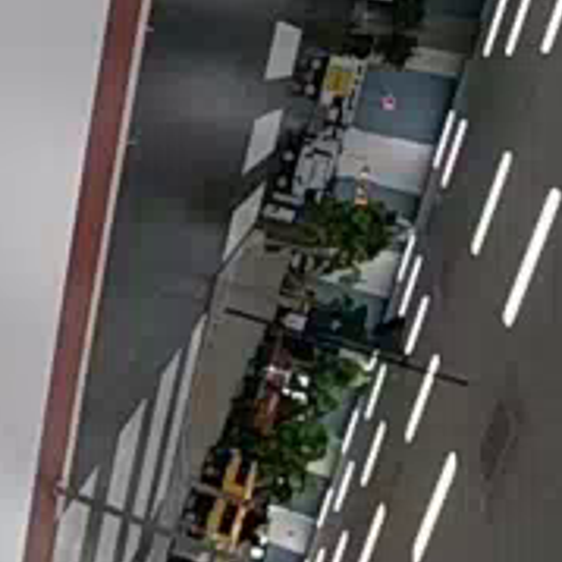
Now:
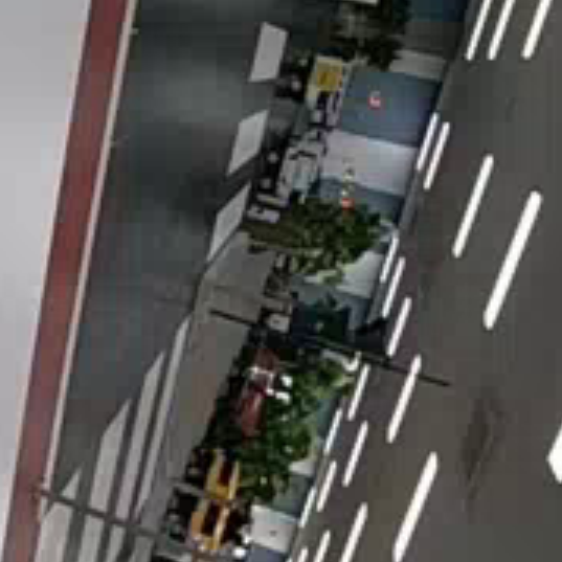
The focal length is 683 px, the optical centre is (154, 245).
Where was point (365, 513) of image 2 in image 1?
[384, 512]
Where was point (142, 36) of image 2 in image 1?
[157, 35]
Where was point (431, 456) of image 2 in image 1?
[450, 456]
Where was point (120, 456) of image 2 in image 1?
[137, 456]
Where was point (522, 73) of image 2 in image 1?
[541, 69]
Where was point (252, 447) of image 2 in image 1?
[269, 447]
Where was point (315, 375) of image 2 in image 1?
[332, 374]
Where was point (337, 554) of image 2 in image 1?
[356, 553]
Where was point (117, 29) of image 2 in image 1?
[133, 29]
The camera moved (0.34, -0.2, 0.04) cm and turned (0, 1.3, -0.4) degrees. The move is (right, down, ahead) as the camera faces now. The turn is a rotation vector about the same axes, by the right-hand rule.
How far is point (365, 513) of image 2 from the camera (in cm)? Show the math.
In image 1: (384, 512)
Lens distortion: small
With the camera's turn undone = (384, 512) rotated by (0, -1.3, 0.4) degrees = (365, 512)
Shift in y = 512 − 513 = -1 px, too small to triangulate
Depth by eye ≈ 824.6 cm
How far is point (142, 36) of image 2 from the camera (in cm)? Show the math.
In image 1: (157, 35)
Lens distortion: small
With the camera's turn undone = (157, 35) rotated by (0, -1.3, 0.4) degrees = (143, 35)
Shift in x = 143 − 142 = 1 px, too small to triangulate
Depth by eye ≈ 328.2 cm
